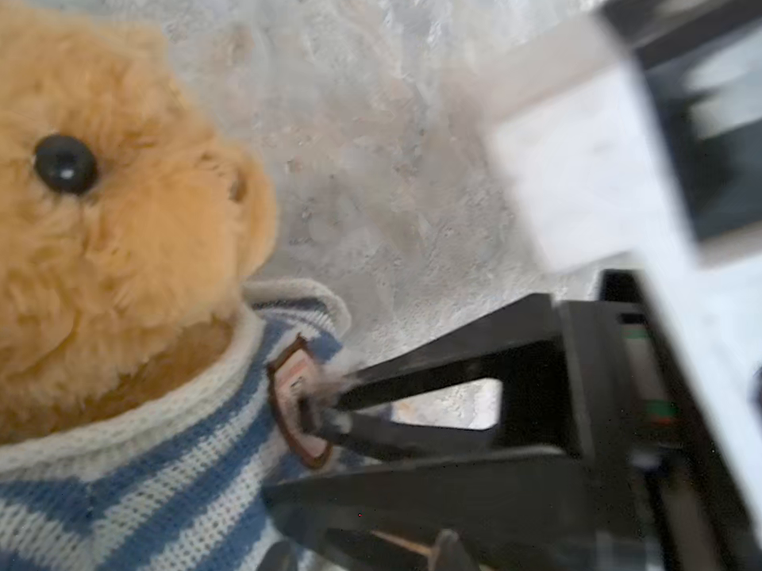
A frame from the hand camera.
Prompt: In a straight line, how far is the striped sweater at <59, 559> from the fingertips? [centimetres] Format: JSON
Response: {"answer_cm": 6.0}

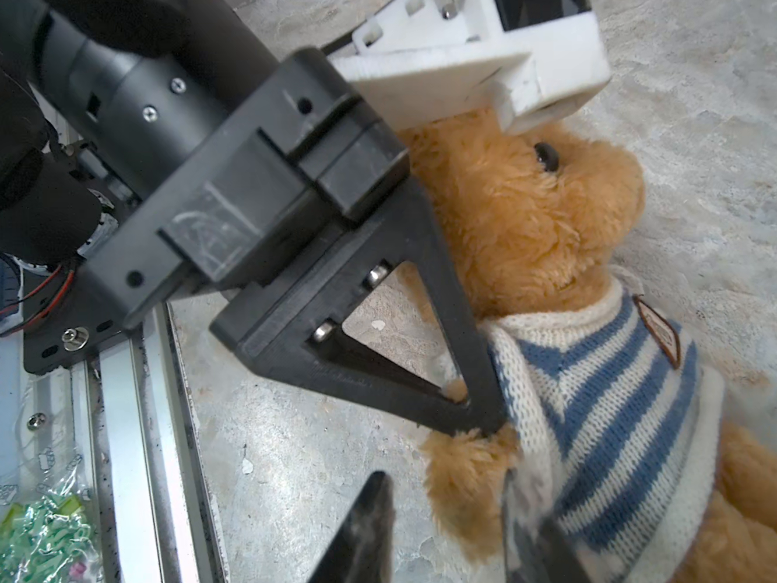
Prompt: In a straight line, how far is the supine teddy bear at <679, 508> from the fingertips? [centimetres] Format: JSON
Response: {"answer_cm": 8.7}

